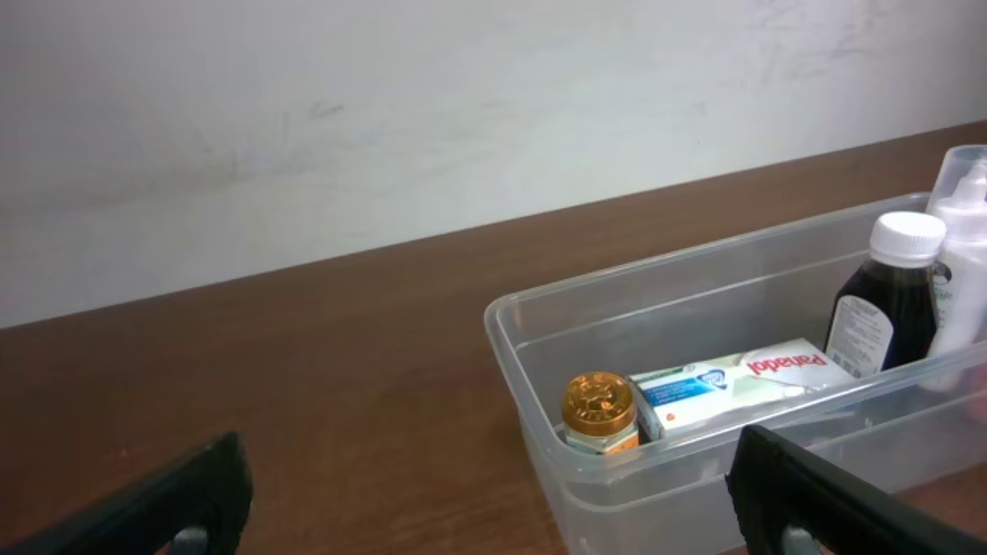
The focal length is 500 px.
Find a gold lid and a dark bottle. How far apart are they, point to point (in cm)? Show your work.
Gold lid: at (597, 401), depth ≈ 27.4 cm
Dark bottle: at (882, 321), depth ≈ 28.0 cm
Gap in the image plane ≈ 16.9 cm
Depth gap = 28.0 − 27.4 = 0.6 cm
Straight-line distance = √(gap in the image plane² + depth gap²) = √(16.9² + 0.6²) = 16.9 cm
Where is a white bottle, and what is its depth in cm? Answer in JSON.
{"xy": [961, 208], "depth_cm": 26.9}
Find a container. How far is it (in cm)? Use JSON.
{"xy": [731, 295], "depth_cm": 32.6}
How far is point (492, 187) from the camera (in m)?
0.625
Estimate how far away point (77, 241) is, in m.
0.552
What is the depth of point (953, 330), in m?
0.276
